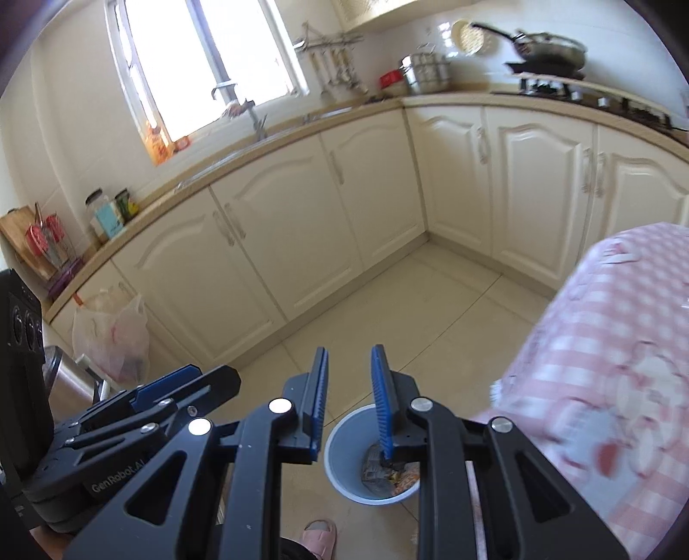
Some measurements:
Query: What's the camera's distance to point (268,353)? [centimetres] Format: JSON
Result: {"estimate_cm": 115.0}
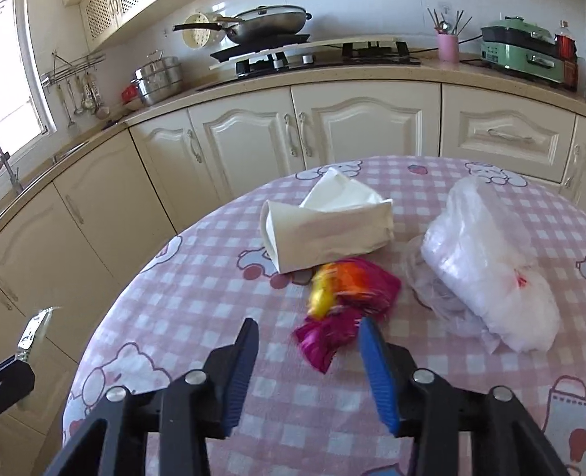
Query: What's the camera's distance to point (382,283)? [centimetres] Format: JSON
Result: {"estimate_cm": 14.9}
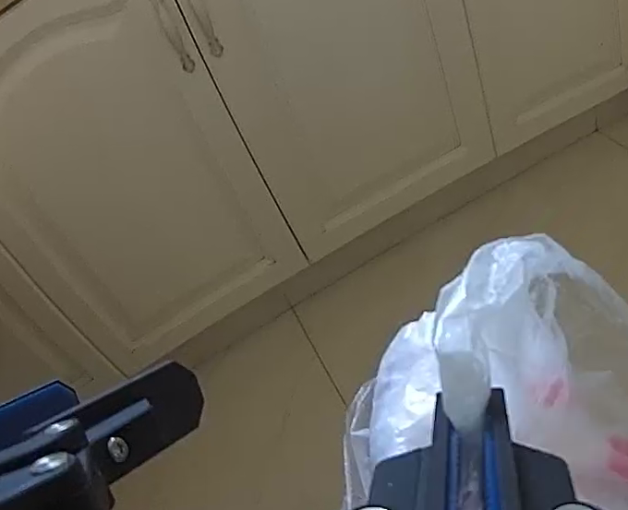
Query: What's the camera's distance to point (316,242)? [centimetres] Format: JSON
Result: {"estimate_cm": 105.8}
